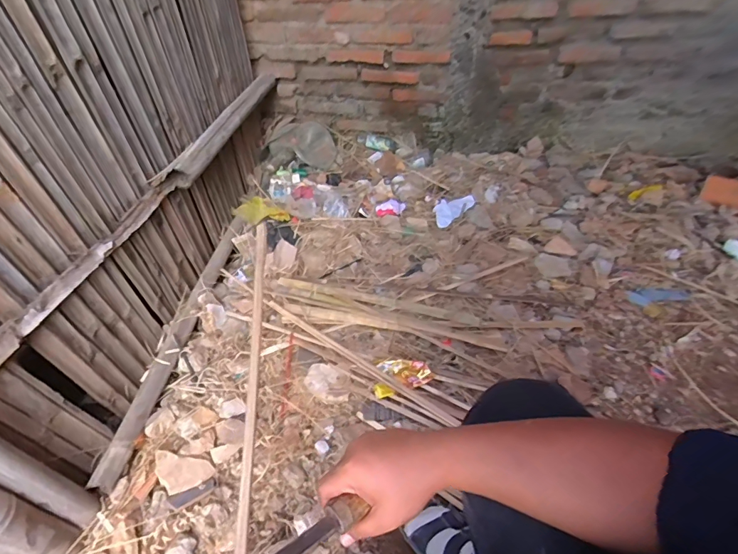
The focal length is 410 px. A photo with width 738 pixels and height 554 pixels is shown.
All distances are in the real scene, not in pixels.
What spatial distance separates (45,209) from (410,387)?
2.573 feet

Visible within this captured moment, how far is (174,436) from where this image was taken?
848mm

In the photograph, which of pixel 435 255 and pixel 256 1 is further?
pixel 256 1

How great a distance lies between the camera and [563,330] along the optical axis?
3.489 feet

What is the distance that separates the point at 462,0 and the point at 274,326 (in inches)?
48.71

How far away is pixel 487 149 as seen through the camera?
5.472 feet

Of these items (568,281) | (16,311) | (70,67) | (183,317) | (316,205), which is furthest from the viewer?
(316,205)

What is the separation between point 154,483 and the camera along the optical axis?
78.8cm

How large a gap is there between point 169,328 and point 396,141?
1.071 metres

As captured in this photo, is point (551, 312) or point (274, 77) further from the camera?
point (274, 77)

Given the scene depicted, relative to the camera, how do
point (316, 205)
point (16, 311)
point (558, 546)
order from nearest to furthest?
point (558, 546) → point (16, 311) → point (316, 205)

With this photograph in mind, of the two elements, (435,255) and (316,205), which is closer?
(435,255)

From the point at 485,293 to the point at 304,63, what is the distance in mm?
1122

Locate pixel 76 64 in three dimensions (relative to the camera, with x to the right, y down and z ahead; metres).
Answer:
(-0.532, -0.387, 0.754)

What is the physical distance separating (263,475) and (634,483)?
2.286 feet

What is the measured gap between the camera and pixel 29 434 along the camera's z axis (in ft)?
2.230

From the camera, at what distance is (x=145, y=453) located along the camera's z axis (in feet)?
2.697

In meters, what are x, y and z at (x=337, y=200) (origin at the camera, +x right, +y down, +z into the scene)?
(-0.104, -0.254, 1.372)

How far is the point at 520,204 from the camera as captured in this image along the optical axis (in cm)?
136.5

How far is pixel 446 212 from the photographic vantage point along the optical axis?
4.485 ft

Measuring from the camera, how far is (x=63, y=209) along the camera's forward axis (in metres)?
0.741

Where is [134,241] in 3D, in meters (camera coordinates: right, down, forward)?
(-0.516, -0.079, 0.910)

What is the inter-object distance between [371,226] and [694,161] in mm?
1280
